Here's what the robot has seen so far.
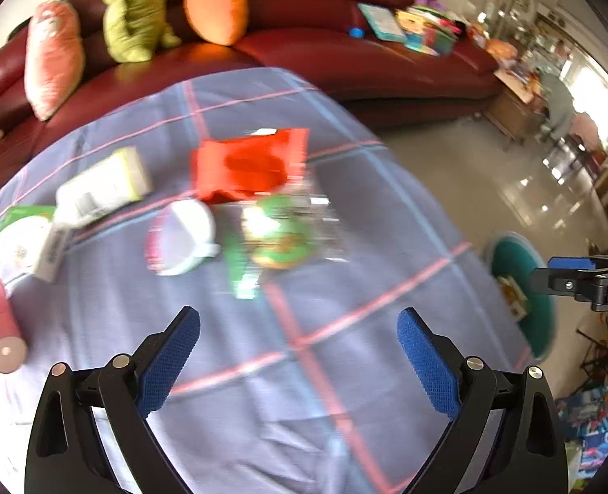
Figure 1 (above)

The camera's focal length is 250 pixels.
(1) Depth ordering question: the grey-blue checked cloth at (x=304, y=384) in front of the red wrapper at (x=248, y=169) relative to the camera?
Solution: Yes.
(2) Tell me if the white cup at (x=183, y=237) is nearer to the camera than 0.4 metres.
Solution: Yes.
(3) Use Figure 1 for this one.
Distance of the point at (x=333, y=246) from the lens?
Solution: 0.20 metres.
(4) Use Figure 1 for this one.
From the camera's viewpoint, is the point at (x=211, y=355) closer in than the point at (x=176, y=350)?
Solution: No.
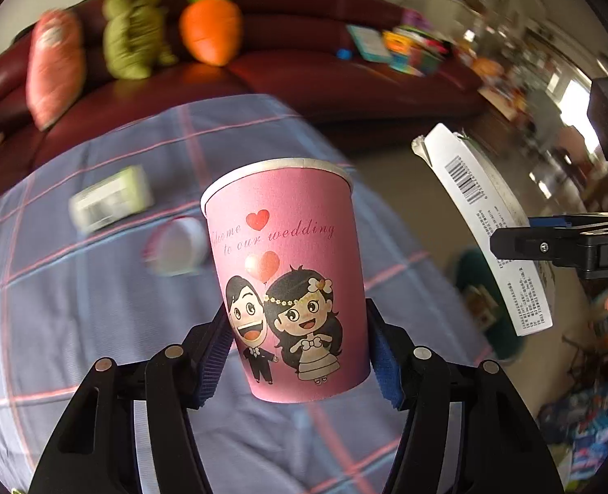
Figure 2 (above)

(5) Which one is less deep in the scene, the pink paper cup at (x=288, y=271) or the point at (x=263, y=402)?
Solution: The pink paper cup at (x=288, y=271).
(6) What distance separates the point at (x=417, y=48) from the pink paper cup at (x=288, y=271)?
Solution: 1.65 metres.
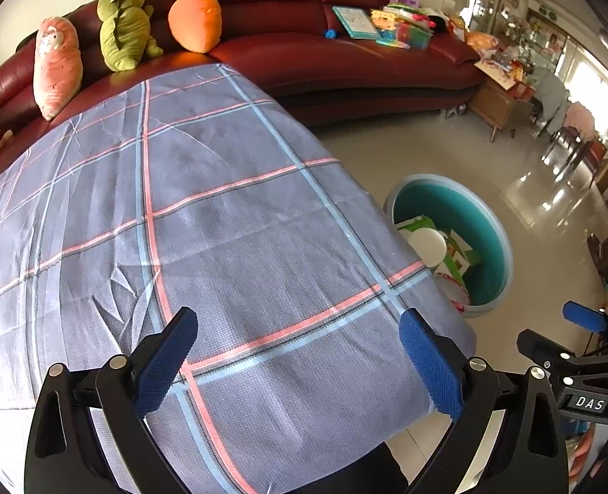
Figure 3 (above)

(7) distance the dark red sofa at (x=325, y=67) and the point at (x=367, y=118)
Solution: 0.56 metres.
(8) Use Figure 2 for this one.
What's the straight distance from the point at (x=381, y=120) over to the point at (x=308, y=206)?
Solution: 1.02 metres.
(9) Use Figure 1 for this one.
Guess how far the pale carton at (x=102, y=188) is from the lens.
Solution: 0.16 metres.
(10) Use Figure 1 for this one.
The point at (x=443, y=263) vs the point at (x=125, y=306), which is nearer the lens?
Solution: The point at (x=125, y=306).
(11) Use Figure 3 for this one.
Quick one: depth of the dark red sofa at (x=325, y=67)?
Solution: 0.73 metres.
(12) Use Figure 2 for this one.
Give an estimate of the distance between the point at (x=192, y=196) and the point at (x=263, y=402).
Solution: 0.23 metres.
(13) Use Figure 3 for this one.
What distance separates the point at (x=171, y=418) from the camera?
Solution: 0.12 metres.
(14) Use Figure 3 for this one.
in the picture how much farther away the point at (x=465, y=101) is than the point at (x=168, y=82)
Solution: 0.90 metres.
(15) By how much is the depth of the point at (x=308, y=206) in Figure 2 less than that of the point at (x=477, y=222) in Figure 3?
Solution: 0.28 metres.
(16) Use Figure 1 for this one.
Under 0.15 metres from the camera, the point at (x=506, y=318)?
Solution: No.
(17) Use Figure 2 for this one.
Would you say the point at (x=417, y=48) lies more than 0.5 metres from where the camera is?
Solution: Yes.
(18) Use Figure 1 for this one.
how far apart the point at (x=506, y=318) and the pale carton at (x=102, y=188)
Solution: 0.40 metres.
